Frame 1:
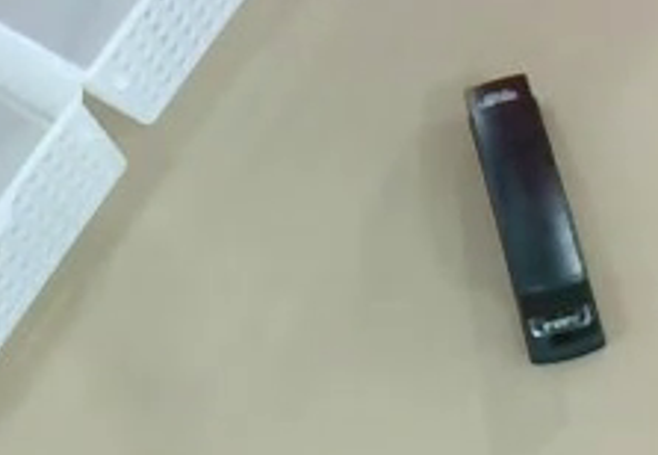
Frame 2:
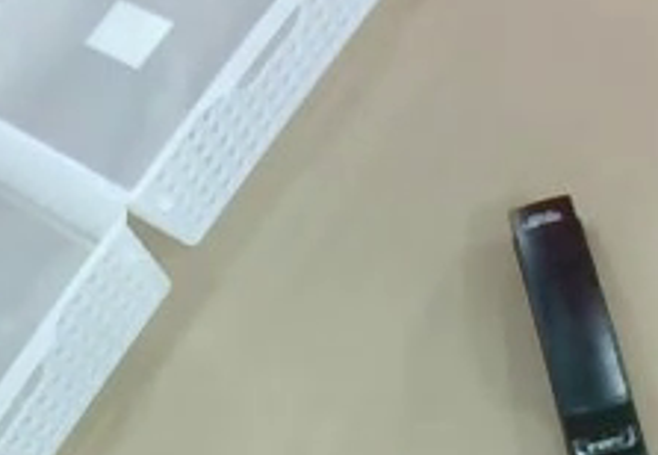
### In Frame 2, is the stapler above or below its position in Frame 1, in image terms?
Below.

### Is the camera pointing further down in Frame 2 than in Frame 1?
No.

